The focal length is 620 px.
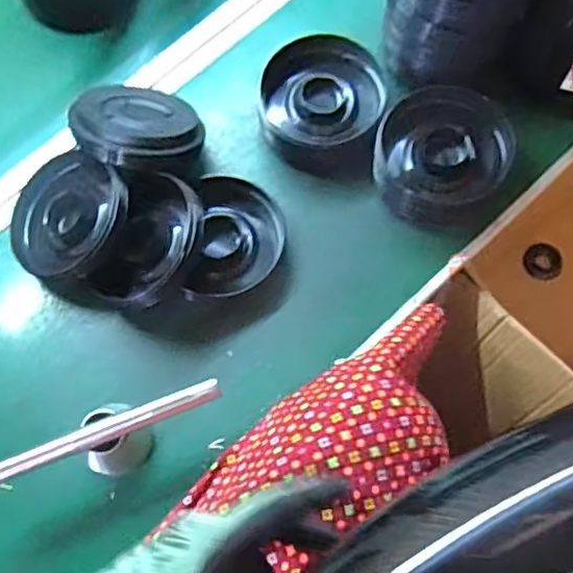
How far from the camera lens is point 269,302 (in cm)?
60.1

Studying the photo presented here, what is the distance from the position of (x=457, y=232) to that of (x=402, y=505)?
0.37 m

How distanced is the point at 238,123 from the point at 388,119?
0.508 ft

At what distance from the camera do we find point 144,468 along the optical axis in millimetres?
528

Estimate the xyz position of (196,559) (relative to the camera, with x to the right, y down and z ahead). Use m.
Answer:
(-0.046, 0.138, 0.298)

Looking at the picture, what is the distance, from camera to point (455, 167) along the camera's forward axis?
0.61 m

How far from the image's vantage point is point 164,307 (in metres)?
0.59

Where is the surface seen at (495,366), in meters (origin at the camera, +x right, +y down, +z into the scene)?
(0.212, 0.084, 0.634)

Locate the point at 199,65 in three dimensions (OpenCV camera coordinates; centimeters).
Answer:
(-9.4, -23.2, 69.6)

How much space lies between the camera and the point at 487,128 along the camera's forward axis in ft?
1.99

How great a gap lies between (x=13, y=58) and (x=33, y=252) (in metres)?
0.23

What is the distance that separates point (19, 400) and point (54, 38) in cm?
39.2

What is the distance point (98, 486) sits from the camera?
0.52m

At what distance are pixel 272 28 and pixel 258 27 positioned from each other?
0.01m

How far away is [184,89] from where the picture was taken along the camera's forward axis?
0.68 meters

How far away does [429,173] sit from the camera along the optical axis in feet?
2.02

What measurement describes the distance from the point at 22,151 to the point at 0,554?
39.7cm

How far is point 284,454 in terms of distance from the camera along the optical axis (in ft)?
1.40

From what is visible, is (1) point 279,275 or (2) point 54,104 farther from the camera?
(2) point 54,104
